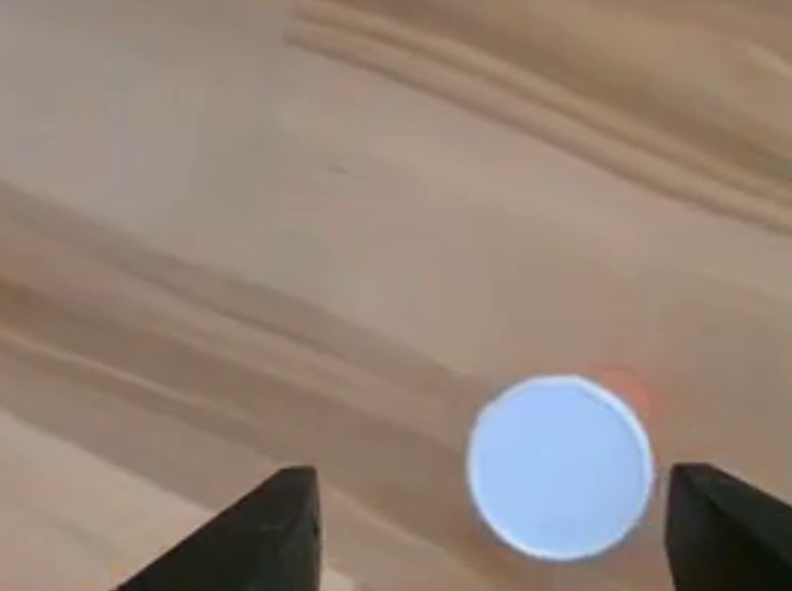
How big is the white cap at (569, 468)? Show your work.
Physical span ≈ 2.6 cm
Endpoints: (467, 468), (653, 468)
Span in pixels = 653 - 467 = 186 px
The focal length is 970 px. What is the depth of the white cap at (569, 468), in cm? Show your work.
Depth = focal length × physical span / span in pixels = 970 × 2.6 / 186 = 13.6 cm
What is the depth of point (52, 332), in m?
0.24
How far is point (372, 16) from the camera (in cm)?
20.9
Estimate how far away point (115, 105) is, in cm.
22.8
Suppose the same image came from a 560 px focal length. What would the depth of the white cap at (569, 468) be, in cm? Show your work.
Depth = focal length × physical span / span in pixels = 560 × 2.6 / 186 = 7.8 cm
